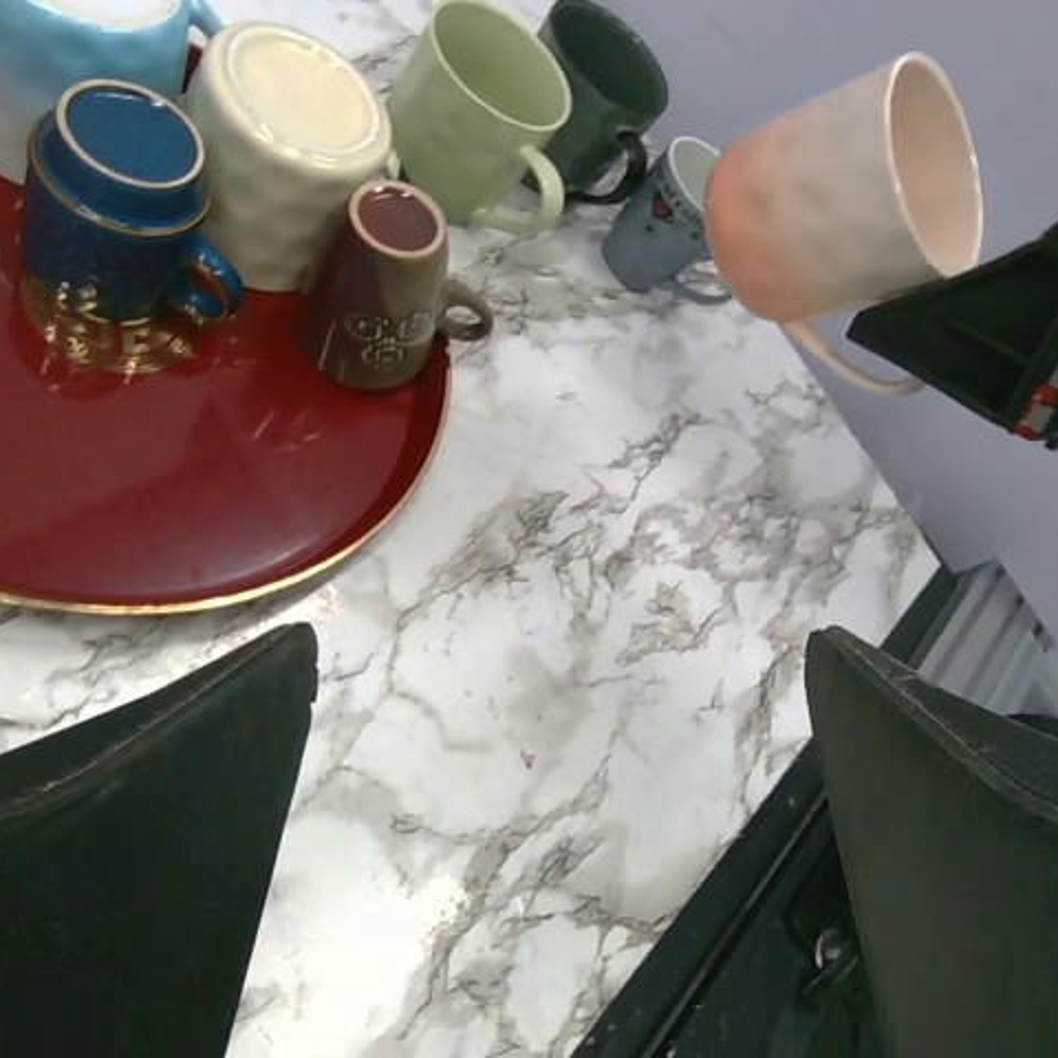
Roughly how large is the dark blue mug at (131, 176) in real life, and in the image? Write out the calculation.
Actual size ≈ 9.3 cm
Endpoints: (131, 84), (131, 320)
Apparent size = 320 − 84 = 236 px
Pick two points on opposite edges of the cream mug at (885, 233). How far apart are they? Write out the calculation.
Actual size ≈ 11.1 cm
Endpoints: (743, 304), (980, 186)
Apparent size = √((980 − 743)² + (304 − 186)²) = 265 px
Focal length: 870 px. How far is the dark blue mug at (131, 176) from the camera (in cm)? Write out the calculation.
Distance = focal length × actual size / apparent size = 870 × 9.3 / 236 = 34.3 cm
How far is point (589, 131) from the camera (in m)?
0.529
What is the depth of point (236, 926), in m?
0.117
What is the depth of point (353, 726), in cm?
37.1
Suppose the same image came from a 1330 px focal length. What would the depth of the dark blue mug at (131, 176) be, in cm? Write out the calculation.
Distance = focal length × actual size / apparent size = 1330 × 9.3 / 236 = 52.4 cm
